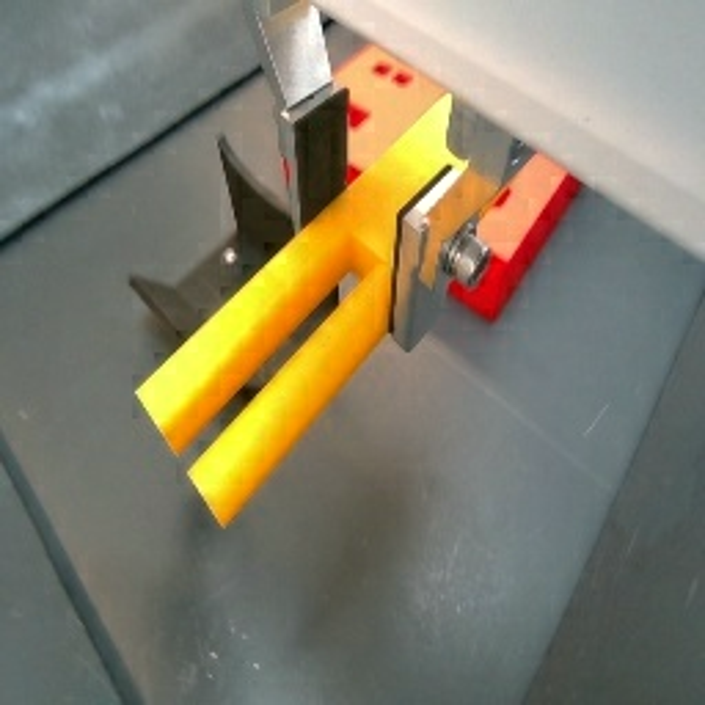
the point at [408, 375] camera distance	31.0 cm
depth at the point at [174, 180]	43.9 cm
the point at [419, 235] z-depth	11.1 cm
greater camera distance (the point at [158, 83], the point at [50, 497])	the point at [158, 83]
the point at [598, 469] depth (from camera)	26.9 cm
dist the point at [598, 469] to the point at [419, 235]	22.6 cm
